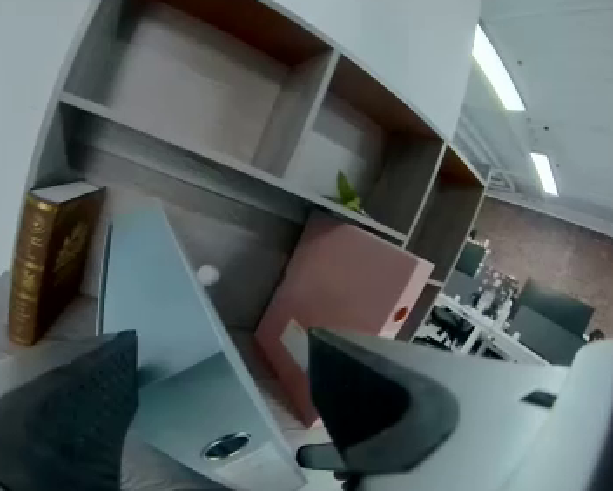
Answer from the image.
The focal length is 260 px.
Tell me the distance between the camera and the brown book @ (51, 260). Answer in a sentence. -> By my estimate, the brown book @ (51, 260) is 22 cm from the camera.
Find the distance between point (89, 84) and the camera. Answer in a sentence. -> Looking through the camera, point (89, 84) is about 24 cm away.
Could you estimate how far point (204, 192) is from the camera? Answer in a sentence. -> The camera sees point (204, 192) at a depth of 43 cm.
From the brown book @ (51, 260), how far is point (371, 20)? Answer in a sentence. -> The real-world distance between the brown book @ (51, 260) and point (371, 20) is approximately 75 cm.
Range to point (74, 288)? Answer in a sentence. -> The range from the camera to point (74, 288) is 34 cm.
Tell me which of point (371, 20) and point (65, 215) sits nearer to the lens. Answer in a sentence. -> Looking at point (371, 20) and point (65, 215), the camera sits closer to point (65, 215).
